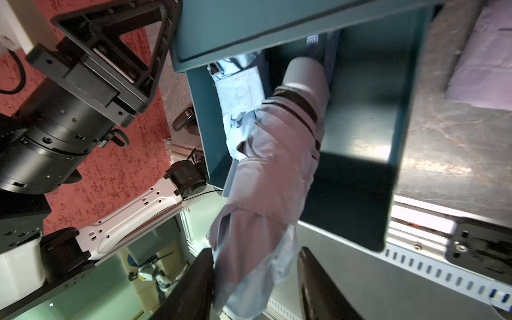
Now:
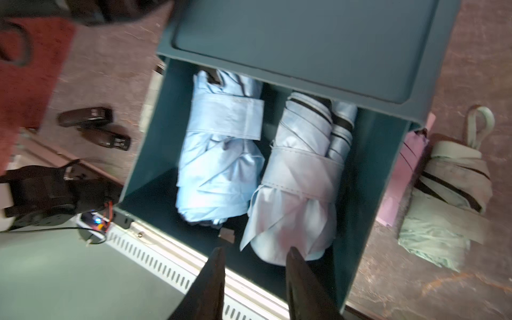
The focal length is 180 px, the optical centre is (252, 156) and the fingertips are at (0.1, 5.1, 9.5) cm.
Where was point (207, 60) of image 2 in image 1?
[202, 59]
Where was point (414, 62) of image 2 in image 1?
out of view
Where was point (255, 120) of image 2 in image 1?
[255, 89]
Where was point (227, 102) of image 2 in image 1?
[230, 84]
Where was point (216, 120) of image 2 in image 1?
[229, 102]
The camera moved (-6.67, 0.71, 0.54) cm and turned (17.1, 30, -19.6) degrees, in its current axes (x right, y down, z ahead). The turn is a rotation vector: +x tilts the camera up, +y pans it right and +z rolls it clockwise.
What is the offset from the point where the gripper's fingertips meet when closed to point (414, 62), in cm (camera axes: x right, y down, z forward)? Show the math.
In image 1: out of view, so can't triangulate
Estimated depth ≈ 10.4 cm
Right of the camera ≈ 9.4 cm
Down from the camera ≈ -5.1 cm
From the fingertips = (right, down, depth) - fingertips = (9.4, -5.1, 10.4) - (0.1, 5.1, 9.5) = (9.3, -10.2, 0.9) cm
Would the fingertips close on that exact spot? no
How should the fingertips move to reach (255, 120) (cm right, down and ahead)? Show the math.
In image 1: (255, 89)
Lens distortion: small
With the camera's turn undone = (255, 89) rotated by (-17.1, -30, 19.6) degrees = (172, 130)
Parallax in x = 172 - 255 = -83 px
Pixels from centre = 172 - 252 = -80 px
Depth = (focal length · move right - pixels from centre · move ahead) / parallax = (180 · (-6.67) - (-80) · 0.54) / (-83) = (-1200.6 - (-43.2)) / (-83) = -1157.4 / (-83) = 13.9 cm
Right of the camera ≈ 0.2 cm
Down from the camera ≈ -2.6 cm
From the fingertips = (right, down, depth) - fingertips = (0.2, -2.6, 13.9) - (0.1, 5.1, 9.5) = (0.1, -7.7, 4.4) cm
Would the fingertips close on that exact spot? no
